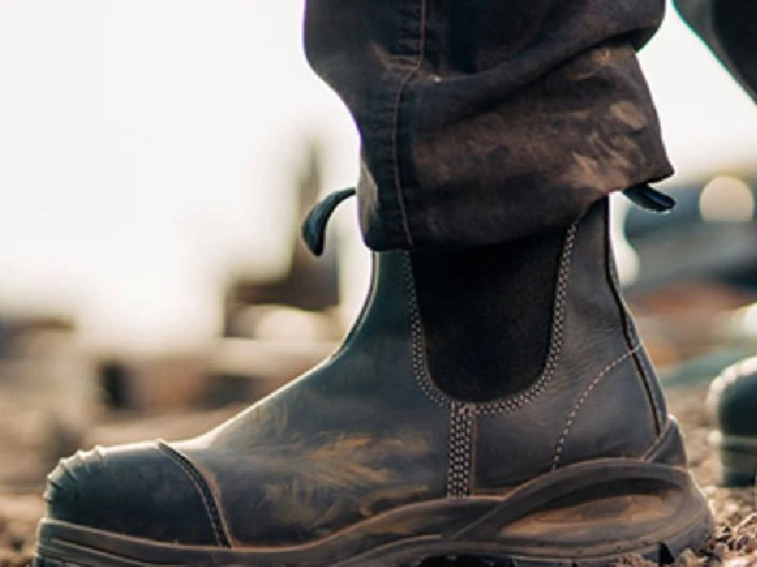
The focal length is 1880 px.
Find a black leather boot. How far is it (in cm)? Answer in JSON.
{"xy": [402, 455], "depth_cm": 85.7}
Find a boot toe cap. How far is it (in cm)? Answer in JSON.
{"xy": [133, 494], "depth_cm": 84.2}
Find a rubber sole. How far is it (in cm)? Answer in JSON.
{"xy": [412, 539], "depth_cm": 85.4}
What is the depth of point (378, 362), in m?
0.879
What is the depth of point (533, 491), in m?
0.863
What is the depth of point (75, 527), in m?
0.846
